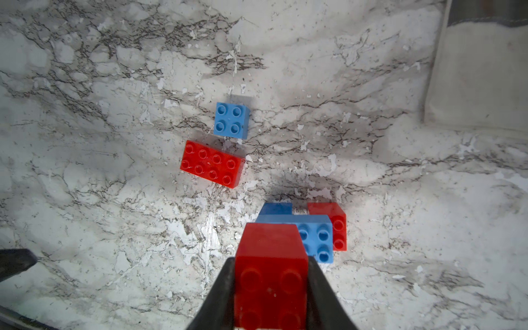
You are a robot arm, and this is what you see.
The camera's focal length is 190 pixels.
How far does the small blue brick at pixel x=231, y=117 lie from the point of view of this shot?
19.2 cm.
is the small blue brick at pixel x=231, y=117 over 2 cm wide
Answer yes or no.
Yes.
